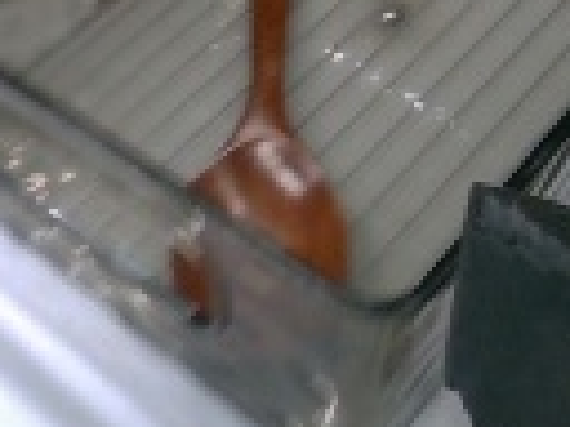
Input: i need the depth for pixel (220, 420)
Output: around 0.224 meters
Input: Please report the distance between the lens and pixel (215, 189).
Output: around 0.239 meters
Input: How far is the red spoon at (269, 149) to pixel (215, 189)?
Output: around 0.018 meters
